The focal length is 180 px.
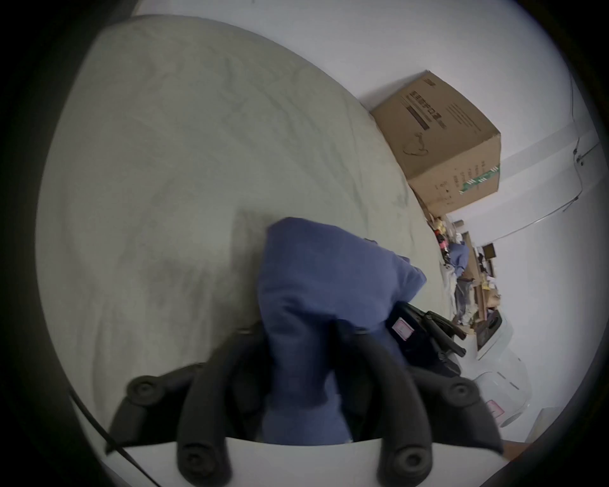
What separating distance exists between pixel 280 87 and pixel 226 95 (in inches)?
5.89

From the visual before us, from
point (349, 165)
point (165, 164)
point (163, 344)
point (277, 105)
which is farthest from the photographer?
point (349, 165)

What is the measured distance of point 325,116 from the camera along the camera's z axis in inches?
12.38

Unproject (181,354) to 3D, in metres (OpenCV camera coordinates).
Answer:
(-0.071, 0.064, 0.075)

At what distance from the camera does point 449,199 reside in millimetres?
749

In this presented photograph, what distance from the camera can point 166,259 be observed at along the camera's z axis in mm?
87

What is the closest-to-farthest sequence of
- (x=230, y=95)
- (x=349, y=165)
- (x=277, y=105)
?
(x=230, y=95) < (x=277, y=105) < (x=349, y=165)

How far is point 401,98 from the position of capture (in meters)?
0.692

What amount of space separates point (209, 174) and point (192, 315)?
10.2 centimetres

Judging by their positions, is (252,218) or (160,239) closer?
(160,239)

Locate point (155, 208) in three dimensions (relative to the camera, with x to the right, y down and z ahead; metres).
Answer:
(-0.097, -0.023, 0.089)

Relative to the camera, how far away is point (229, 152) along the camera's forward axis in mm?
139

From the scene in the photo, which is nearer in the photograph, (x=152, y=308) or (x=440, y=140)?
(x=152, y=308)

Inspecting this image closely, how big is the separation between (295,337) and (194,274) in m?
0.071

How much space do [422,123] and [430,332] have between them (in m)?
0.912

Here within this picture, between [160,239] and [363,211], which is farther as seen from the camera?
[363,211]

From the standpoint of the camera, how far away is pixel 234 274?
114 millimetres

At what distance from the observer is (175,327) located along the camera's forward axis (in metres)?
0.079

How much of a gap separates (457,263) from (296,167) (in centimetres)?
115.3

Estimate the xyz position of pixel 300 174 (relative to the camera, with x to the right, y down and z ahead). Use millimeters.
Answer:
(-5, -78, 191)

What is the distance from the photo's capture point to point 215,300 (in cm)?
10.0

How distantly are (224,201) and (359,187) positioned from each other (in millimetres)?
224

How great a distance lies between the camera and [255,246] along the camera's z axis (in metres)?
0.130
